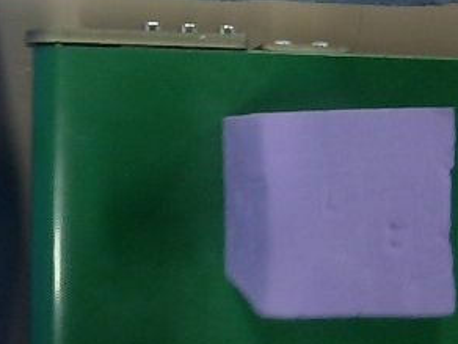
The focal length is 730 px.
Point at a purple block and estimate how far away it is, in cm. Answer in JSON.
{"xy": [341, 212], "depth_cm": 22.7}
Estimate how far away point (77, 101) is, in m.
0.263
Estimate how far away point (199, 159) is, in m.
0.265
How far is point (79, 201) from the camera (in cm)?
26.3
